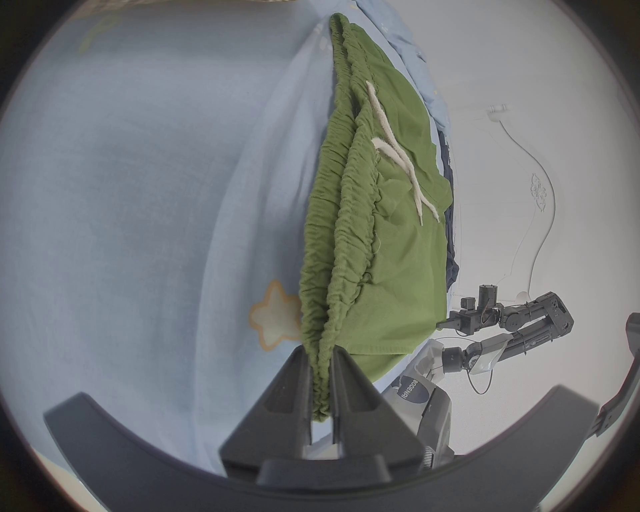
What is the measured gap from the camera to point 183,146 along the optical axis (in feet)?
0.17

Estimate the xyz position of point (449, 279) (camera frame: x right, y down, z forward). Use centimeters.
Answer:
(50.0, 8.8, 56.8)

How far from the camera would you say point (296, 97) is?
0.09m

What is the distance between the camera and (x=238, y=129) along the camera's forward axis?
0.223 ft

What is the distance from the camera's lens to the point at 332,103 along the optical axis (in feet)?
0.38

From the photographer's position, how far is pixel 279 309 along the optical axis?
0.09 m

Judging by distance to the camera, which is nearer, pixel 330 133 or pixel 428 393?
pixel 330 133

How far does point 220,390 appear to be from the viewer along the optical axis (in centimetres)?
6.5

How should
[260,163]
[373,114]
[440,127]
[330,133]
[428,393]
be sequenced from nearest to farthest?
[260,163] → [330,133] → [373,114] → [428,393] → [440,127]

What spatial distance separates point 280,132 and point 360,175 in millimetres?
54

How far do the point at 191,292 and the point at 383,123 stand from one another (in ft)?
0.60

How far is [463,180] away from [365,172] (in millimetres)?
1203

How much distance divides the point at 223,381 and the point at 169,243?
2.69 inches

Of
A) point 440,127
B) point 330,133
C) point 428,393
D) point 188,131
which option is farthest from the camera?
point 440,127

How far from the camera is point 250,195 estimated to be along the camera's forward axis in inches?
3.01

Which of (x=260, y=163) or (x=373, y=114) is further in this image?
(x=373, y=114)

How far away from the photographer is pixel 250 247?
7.8 cm

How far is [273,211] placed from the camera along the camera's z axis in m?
0.09

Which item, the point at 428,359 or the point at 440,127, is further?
the point at 440,127

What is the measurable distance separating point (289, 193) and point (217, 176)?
40 millimetres

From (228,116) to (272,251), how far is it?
0.07 m

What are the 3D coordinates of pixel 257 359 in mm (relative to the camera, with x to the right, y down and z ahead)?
(-34, 55, 81)

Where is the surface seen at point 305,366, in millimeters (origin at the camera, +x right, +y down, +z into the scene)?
(-6, 48, 67)
